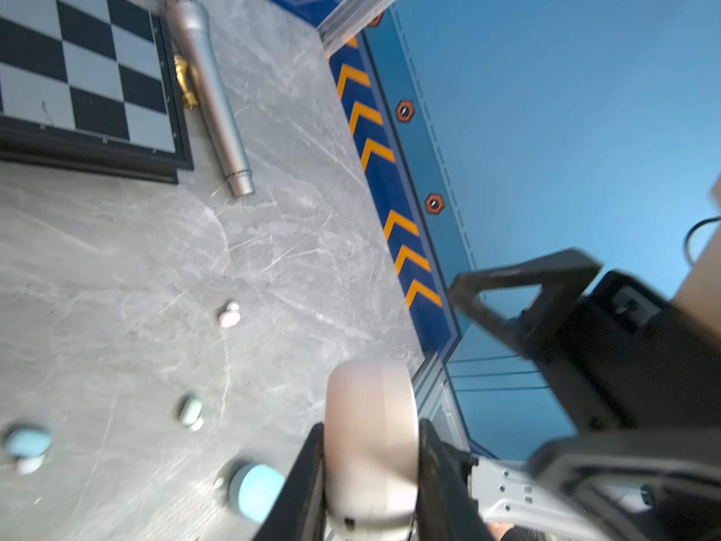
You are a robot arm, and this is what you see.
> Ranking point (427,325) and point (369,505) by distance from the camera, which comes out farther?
point (427,325)
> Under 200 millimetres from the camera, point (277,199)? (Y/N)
N
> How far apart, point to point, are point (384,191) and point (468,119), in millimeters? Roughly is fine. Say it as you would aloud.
two hundred twenty-nine millimetres
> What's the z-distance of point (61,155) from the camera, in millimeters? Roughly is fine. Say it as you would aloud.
two hundred fifty-two millimetres
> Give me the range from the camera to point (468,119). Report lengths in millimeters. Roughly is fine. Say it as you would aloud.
five hundred eighty-nine millimetres
